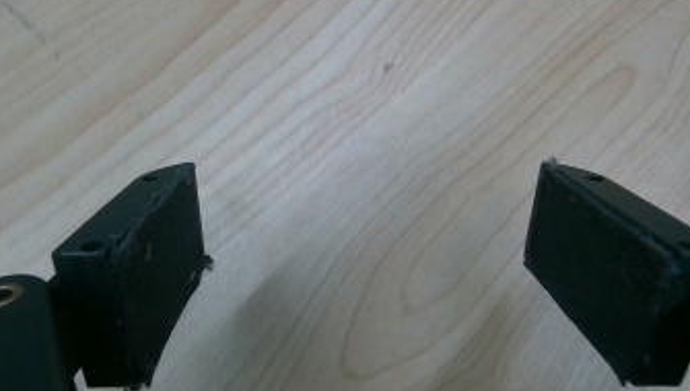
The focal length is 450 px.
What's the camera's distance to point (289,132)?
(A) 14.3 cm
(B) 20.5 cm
A

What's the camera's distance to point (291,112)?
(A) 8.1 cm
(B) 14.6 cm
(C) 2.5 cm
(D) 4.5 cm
B

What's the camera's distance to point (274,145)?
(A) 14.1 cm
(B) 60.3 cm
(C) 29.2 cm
A

